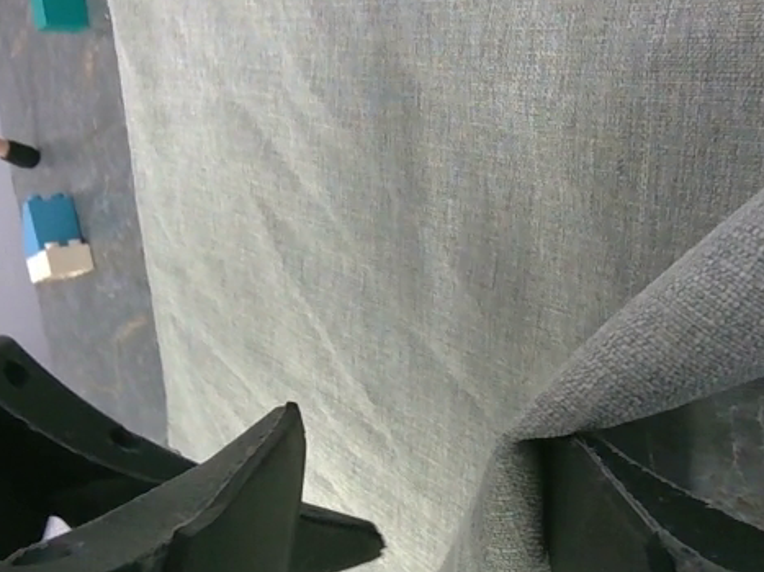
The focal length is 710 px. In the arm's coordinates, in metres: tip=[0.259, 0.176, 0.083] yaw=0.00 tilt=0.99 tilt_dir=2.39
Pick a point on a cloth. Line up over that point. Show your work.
Cloth: at (553, 182)
Going straight down, the gripper lands at: (619, 351)
Gap right in the picture: about -0.024 m
Gap up in the picture: about 0.046 m
Picture right, in the arm's axes = (cos(yaw), sin(yaw)) = (cos(0.00), sin(0.00)) = (1.000, 0.000)
Picture up, in the arm's axes = (-sin(yaw), cos(yaw)) = (0.000, 1.000)
Move = gap right * picture right + gap up * picture up = -0.024 * (1.000, 0.000) + 0.046 * (0.000, 1.000) = (-0.024, 0.046) m
New position = tip + move = (0.259, 0.176) + (-0.024, 0.046) = (0.235, 0.222) m
Distance to move = sqrt((-0.024)^2 + 0.046^2) = 0.052 m
Lined up before moving (within 0.02 m)? 0.052 >= 0.02, so no
